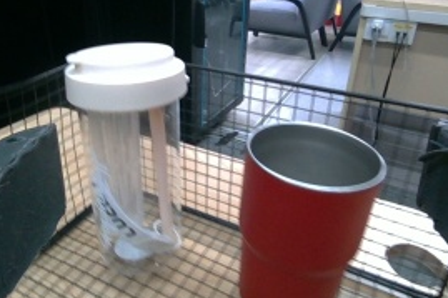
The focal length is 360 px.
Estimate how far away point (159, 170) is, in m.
0.268
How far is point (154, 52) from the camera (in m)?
0.264
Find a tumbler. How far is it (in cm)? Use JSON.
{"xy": [307, 217], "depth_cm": 20.2}
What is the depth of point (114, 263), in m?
0.304
